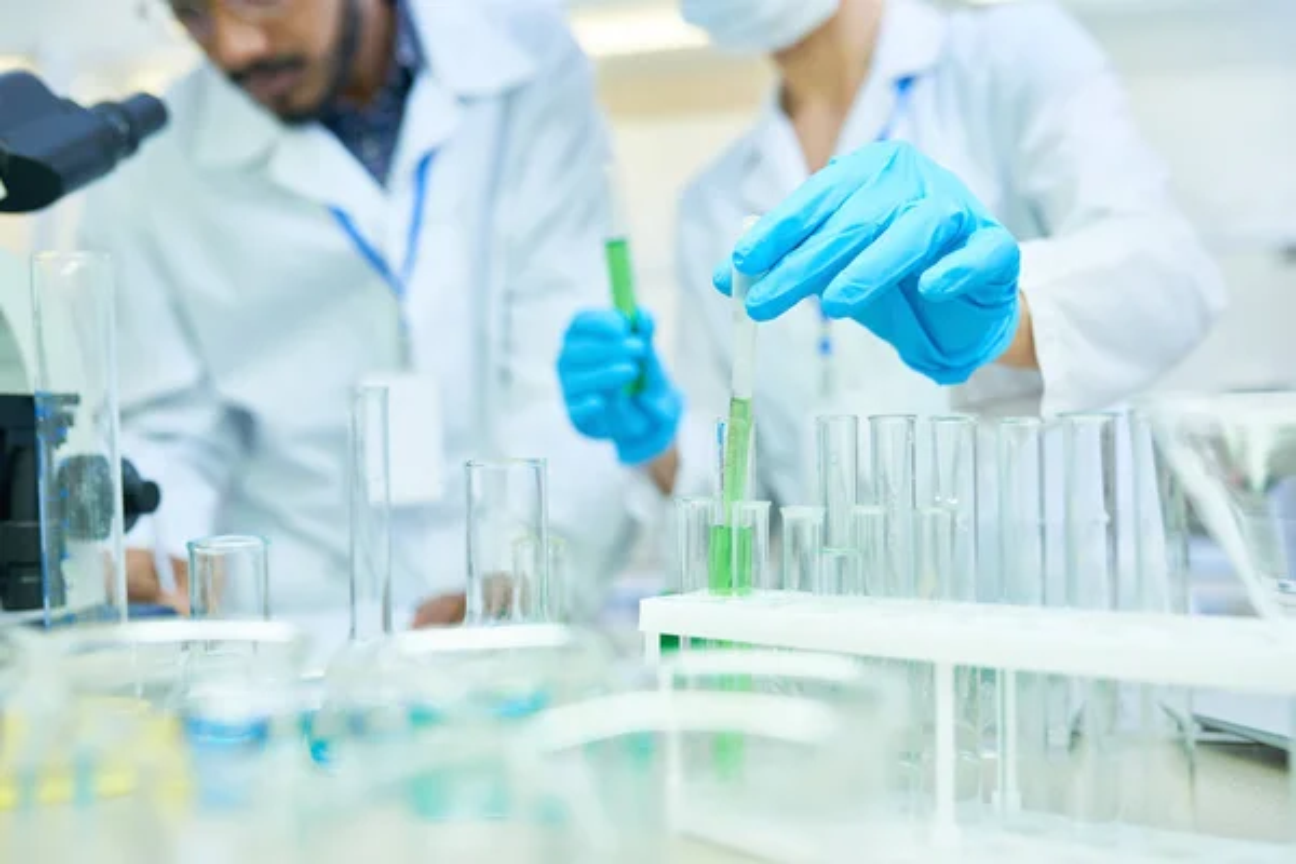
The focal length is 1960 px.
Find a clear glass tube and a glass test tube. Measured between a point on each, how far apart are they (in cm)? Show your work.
Clear glass tube: pixel (1020, 590), depth ~ 72.2 cm
Glass test tube: pixel (1094, 592), depth ~ 70.7 cm
Gap in the image plane ~ 2.4 cm
Depth gap = 72.2 - 70.7 = 1.5 cm
Straight-line distance = sqrt(gap in the image plane**2 + depth gap**2) = sqrt(2.4**2 + 1.5**2) = 2.8 cm
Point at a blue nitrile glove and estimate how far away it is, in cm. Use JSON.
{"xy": [891, 260], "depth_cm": 84.2}
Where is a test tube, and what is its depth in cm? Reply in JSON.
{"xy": [1173, 599], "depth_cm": 70.4}
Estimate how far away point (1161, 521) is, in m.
0.720
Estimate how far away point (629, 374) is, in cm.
111.0
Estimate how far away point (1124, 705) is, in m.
0.683
